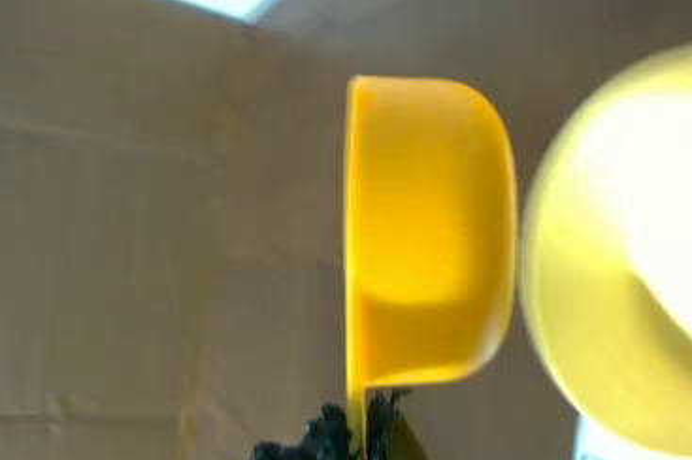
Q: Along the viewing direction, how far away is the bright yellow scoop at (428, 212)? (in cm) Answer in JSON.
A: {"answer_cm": 9.4}
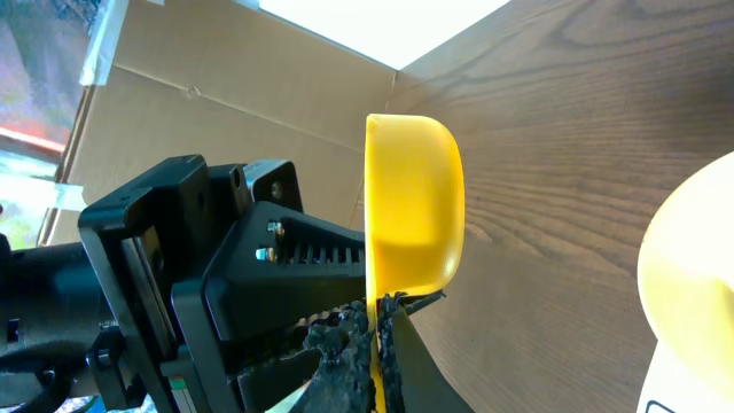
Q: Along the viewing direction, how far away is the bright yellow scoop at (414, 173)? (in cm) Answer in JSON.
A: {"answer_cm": 9.9}
